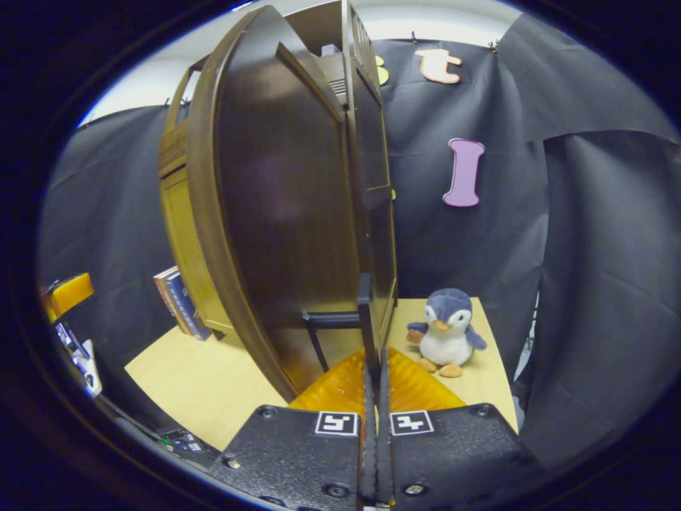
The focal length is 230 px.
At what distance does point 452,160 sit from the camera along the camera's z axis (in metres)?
0.719

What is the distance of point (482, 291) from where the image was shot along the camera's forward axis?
860mm

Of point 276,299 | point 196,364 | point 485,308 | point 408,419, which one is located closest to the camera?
point 408,419

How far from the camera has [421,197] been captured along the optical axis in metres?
0.811

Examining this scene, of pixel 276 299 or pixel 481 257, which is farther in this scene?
pixel 481 257

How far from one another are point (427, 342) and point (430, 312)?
0.106 m

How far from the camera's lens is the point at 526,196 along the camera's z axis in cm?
66.0

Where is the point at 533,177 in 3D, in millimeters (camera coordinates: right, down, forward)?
(765, -377, 618)

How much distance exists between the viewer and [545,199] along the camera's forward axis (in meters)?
0.616

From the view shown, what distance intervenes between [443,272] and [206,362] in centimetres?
100.5

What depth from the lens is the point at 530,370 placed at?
23.46 inches

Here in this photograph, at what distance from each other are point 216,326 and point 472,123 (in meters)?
1.250

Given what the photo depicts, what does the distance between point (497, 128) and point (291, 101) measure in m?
0.931

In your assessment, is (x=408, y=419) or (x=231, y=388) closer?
(x=408, y=419)

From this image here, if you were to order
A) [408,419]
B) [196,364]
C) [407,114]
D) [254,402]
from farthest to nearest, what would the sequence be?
1. [407,114]
2. [196,364]
3. [254,402]
4. [408,419]

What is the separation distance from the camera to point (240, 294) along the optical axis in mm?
98

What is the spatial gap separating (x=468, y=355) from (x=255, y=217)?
54.7cm

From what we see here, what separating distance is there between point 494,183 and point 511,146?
0.695 feet

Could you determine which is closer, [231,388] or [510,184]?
[231,388]

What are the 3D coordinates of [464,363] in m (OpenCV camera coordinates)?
(0.301, 0.311, 0.442)

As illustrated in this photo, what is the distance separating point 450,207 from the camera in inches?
31.16

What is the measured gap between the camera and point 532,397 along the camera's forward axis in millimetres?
476

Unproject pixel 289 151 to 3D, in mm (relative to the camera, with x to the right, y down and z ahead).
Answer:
(-38, -81, 140)
